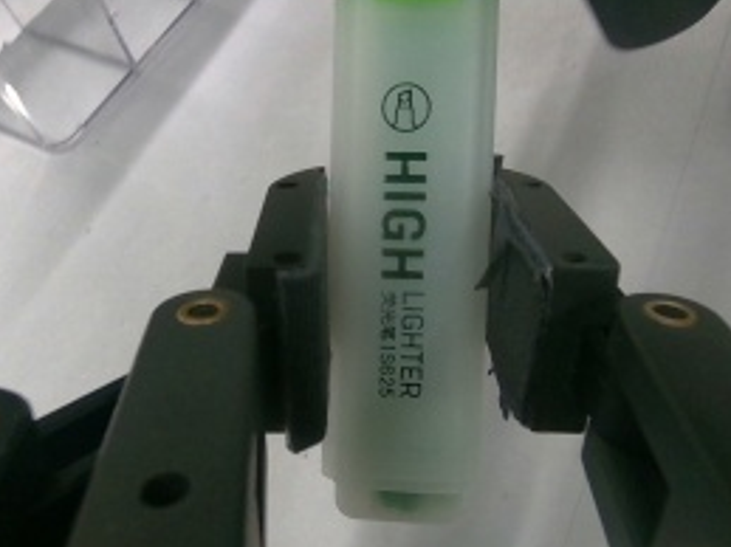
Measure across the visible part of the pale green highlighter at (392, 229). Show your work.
Actual span ≈ 2.1 cm
Endpoints: (332, 228), (487, 232)
Span in pixels = √((487 - 332)² + (232 - 228)²) = 155 px
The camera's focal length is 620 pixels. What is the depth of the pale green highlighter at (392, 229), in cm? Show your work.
Depth = focal length · actual span / span in pixels = 620 · 2.1 / 155 = 8.4 cm
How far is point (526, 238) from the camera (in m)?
0.08
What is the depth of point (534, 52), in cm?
21.2
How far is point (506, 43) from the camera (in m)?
0.21
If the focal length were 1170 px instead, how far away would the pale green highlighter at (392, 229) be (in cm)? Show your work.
Depth = focal length · actual span / span in pixels = 1170 · 2.1 / 155 = 15.9 cm
